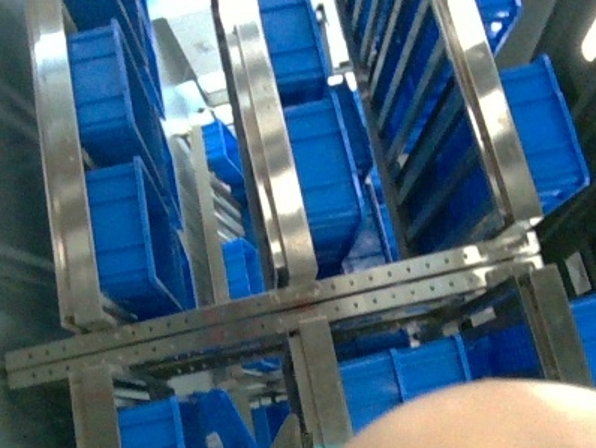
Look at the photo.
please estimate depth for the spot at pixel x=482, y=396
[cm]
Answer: 8 cm.
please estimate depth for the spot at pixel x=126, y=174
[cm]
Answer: 154 cm.
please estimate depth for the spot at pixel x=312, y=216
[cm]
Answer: 159 cm.
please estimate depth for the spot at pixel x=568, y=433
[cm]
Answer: 7 cm.
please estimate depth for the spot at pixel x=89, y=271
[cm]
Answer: 143 cm.
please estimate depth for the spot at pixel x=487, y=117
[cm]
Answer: 145 cm.
